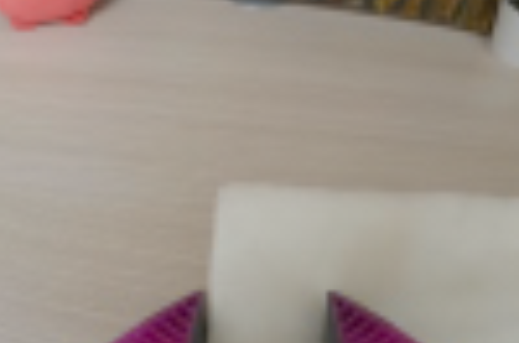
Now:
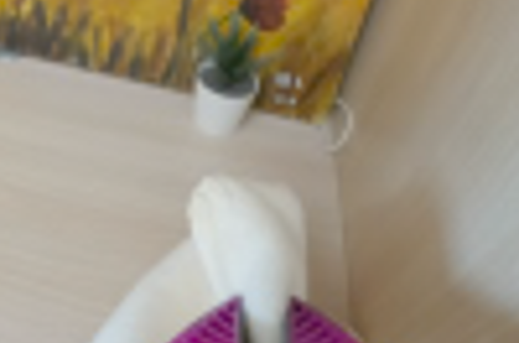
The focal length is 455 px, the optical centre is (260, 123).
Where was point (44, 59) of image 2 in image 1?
[314, 4]
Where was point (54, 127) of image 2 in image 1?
[379, 71]
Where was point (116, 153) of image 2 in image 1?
[457, 91]
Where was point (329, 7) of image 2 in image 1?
out of view
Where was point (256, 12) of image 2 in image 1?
out of view
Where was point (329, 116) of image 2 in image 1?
out of view
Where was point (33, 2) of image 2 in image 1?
out of view
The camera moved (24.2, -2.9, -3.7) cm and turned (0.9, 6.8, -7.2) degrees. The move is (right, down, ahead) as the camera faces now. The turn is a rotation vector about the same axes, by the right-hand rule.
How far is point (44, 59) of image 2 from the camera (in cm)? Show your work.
Match in image 1: (314, 4)
Lens distortion: too large to triangulate
Depth ≈ 43.9 cm
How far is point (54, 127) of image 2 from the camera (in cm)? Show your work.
Match in image 1: (379, 71)
Lens distortion: too large to triangulate
Depth ≈ 38.6 cm
